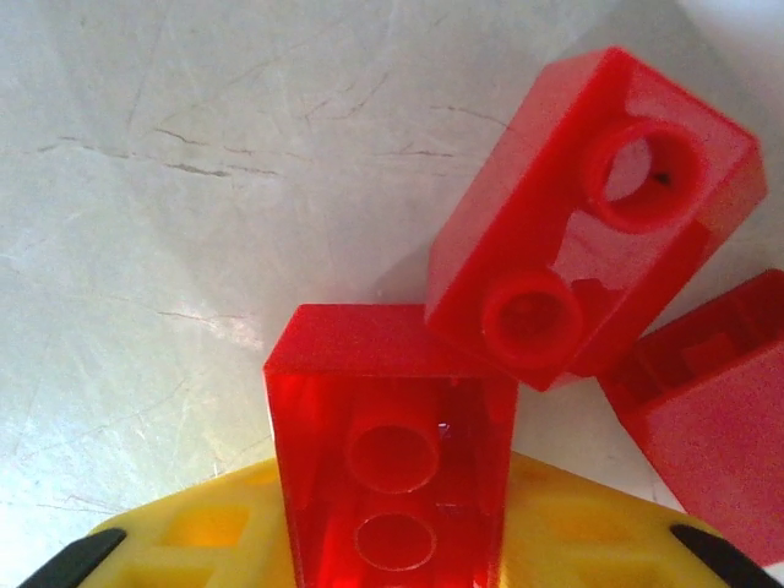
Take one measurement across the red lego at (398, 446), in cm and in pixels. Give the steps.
Real size ≈ 3.1 cm
Edges: (276, 446), (510, 446)
Size in pixels = 510 − 276 = 234 px
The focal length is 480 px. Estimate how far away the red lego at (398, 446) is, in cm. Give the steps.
Distance = focal length × real size ÷ size in pixels = 480 × 3.1 ÷ 234 = 6.4 cm
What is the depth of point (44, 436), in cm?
10.3
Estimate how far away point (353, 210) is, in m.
0.08
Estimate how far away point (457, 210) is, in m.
0.07
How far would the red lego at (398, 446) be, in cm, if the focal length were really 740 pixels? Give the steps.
Distance = focal length × real size ÷ size in pixels = 740 × 3.1 ÷ 234 = 9.8 cm
